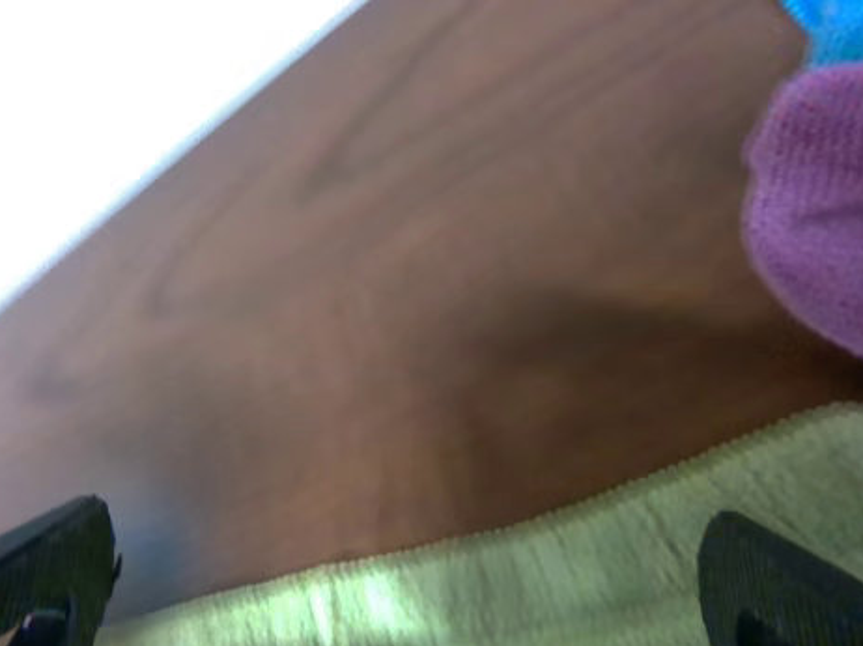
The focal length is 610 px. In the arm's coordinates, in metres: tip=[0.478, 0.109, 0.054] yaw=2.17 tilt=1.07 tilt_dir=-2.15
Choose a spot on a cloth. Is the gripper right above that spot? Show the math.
Cloth: pixel (555, 594)
Where the gripper would land: (552, 594)
Error right in the picture ~ 0.000 m
Error up in the picture ~ 0.000 m
Picture right, in the arm's axes = (cos(yaw), sin(yaw)) = (cos(2.17), sin(2.17)) = (-0.564, 0.826)
Picture up, in the arm's axes = (-sin(yaw), cos(yaw)) = (-0.826, -0.564)
Move = error right * picture right + error up * picture up = 0.000 * (-0.564, 0.826) + 0.000 * (-0.826, -0.564) = (0.000, 0.000) m
Target = tip + move = (0.478, 0.109) + (0.000, 0.000) = (0.478, 0.109) m
Distance to move = sqrt(0.000**2 + 0.000**2) = 0.000 m
Lined up (within 0.02 m)? 0.000 < 0.02, so yes
